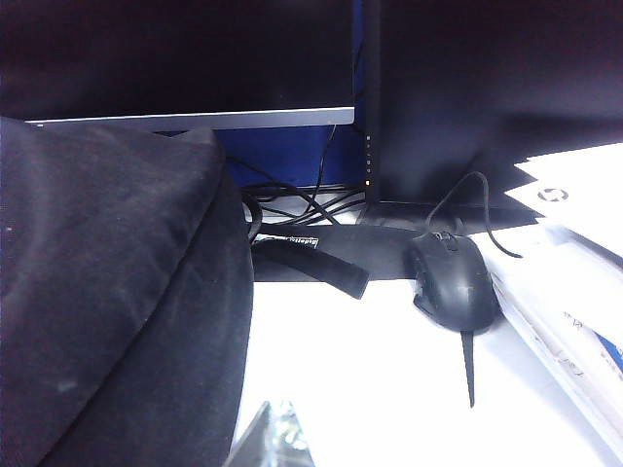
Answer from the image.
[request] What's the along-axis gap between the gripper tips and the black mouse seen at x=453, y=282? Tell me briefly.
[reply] It's 8.7 inches.
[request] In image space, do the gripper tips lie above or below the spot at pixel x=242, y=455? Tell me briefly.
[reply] The gripper tips appear above the spot at pixel x=242, y=455 in the photo.
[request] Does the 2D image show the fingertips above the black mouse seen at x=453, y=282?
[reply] No.
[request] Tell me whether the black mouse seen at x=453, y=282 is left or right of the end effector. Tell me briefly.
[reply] Right for the black mouse seen at x=453, y=282.
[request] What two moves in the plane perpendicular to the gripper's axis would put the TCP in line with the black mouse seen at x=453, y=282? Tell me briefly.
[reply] Move 4.5 inches right and 5.4 inches down.
